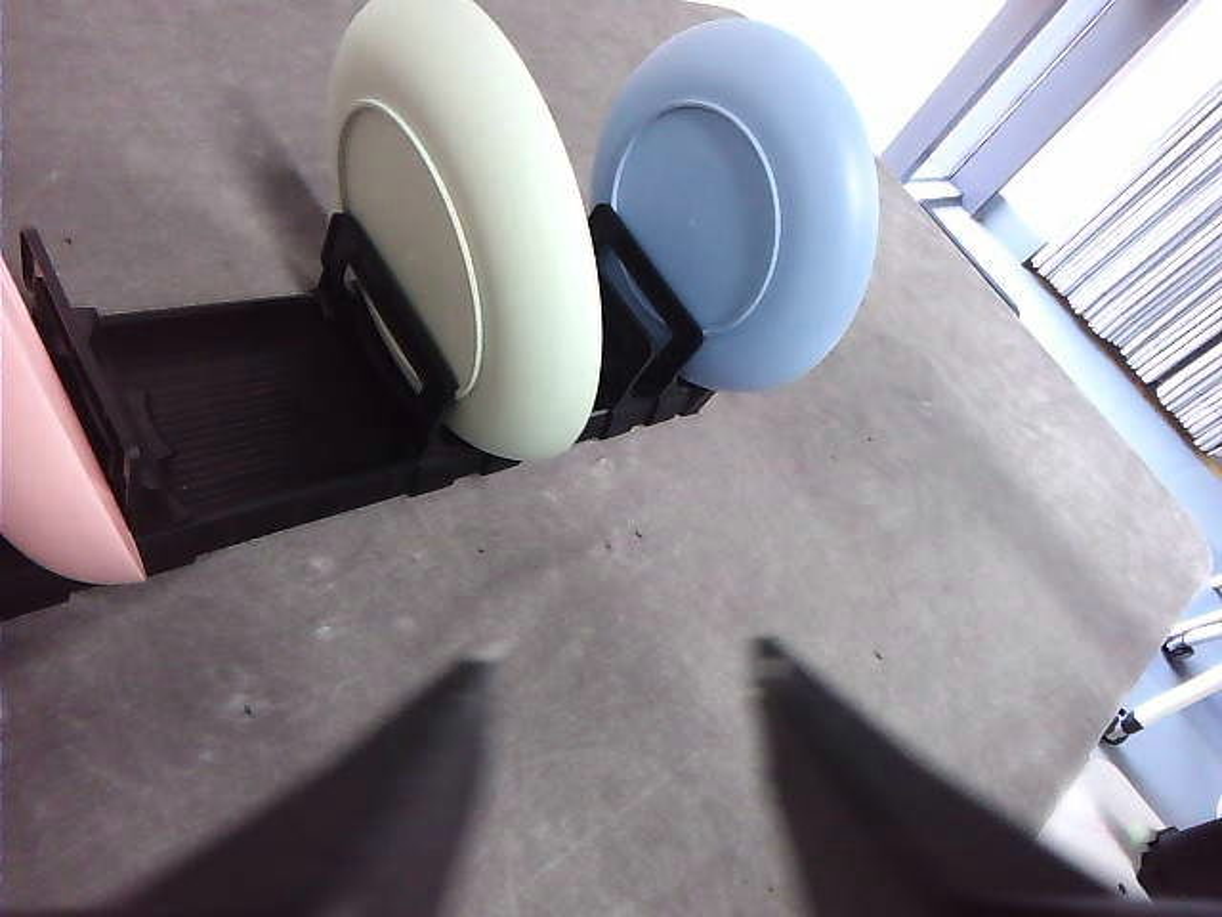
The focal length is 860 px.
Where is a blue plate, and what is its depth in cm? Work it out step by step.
Pixel: (736, 163)
Endpoints: (668, 40), (825, 354)
Size in pixels = √((825 - 668)² + (354 - 40)²) = 351 px
Physical size ≈ 18.8 cm
Distance = focal length · physical size / size in pixels = 860 · 18.8 / 351 = 46.1 cm
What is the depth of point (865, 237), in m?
0.420
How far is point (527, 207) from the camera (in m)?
0.288
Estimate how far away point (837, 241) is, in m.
0.417
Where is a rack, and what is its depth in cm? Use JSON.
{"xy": [249, 419], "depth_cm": 39.5}
